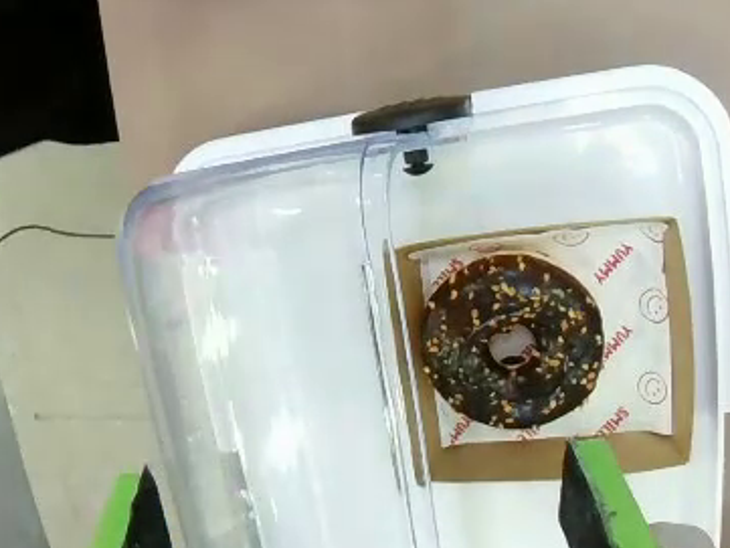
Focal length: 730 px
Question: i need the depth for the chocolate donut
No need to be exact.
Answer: It's 347 mm away.

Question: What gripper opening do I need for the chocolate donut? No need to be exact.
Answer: My estimate is 90 mm.

